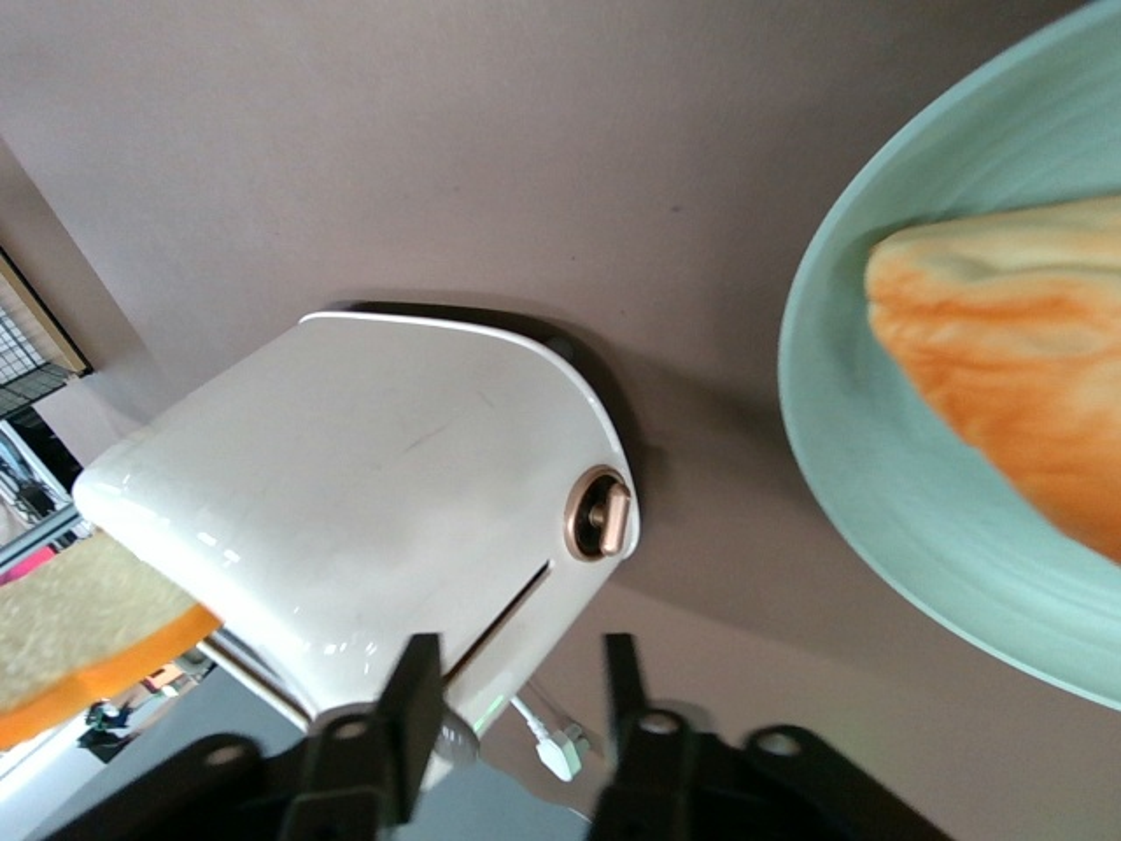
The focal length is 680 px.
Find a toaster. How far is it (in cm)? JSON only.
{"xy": [368, 508], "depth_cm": 22.0}
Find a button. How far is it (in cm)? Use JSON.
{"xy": [459, 745], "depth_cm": 20.3}
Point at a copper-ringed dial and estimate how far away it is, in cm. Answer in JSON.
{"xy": [601, 519], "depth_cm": 27.1}
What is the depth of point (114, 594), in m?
0.256
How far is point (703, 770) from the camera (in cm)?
10.1
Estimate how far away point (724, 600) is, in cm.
33.3
